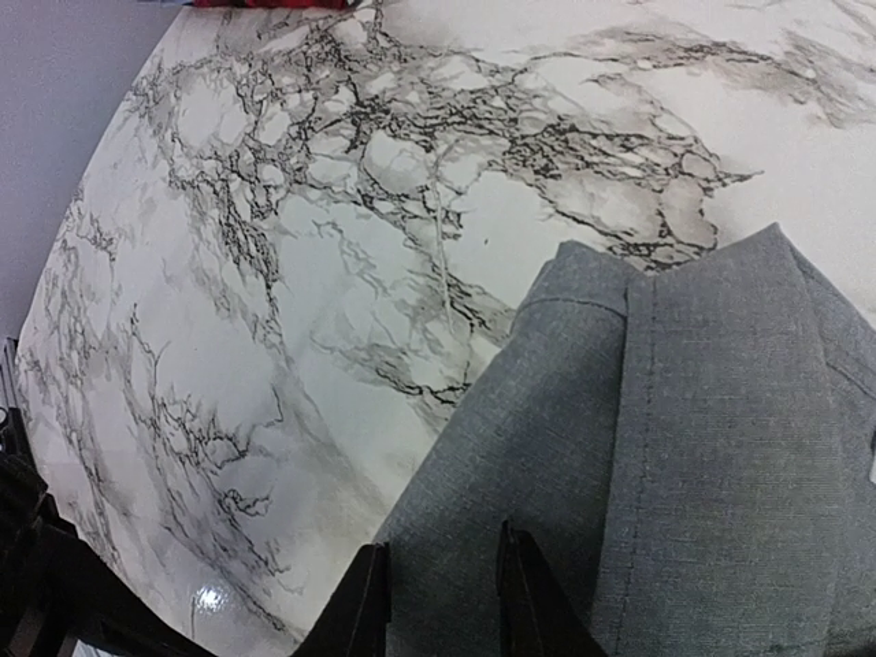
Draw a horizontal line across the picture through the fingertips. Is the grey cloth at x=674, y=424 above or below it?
In the picture, the grey cloth at x=674, y=424 is above the fingertips.
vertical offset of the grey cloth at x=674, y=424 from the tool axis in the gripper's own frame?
The gripper should go 32 millimeters up.
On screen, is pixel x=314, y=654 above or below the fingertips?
In the image, pixel x=314, y=654 is below the fingertips.
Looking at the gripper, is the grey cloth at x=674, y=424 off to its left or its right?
Right, no doubt.
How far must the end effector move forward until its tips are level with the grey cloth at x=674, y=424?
5 millimeters.
